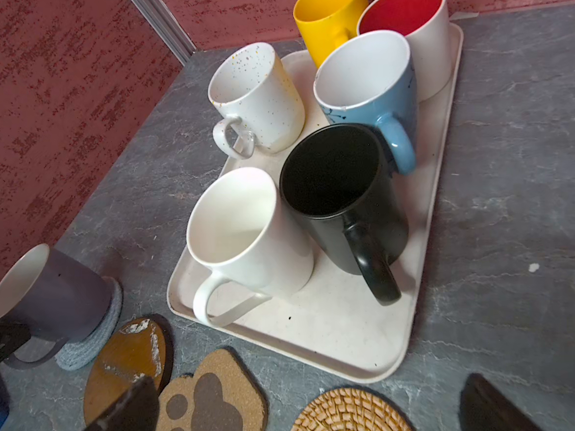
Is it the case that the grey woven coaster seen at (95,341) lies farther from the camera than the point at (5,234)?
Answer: Nope.
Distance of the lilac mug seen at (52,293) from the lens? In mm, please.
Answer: Approx. 363 millimeters.
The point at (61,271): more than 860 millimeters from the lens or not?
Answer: Nope.
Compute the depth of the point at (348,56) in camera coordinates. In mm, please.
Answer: Approx. 291 millimeters.
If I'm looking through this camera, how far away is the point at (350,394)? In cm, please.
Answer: Approx. 24.8 centimeters.
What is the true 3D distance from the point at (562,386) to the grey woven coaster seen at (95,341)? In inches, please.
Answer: Approx. 18.0 inches.
